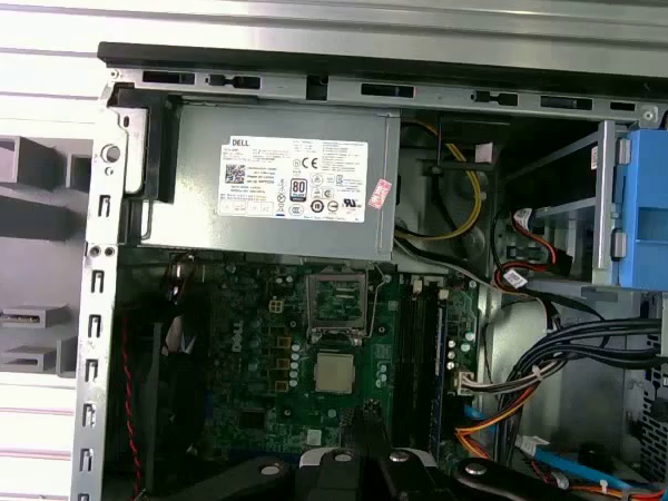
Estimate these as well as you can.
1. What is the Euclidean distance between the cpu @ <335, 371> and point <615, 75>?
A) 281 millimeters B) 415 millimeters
A
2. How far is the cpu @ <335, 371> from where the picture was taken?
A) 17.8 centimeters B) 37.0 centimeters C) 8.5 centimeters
B
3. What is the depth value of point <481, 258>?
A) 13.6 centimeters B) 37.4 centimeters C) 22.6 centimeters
B
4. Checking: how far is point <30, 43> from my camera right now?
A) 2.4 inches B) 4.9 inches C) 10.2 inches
C
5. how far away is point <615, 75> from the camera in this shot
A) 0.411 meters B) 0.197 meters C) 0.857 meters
B
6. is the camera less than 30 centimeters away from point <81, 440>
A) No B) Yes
B
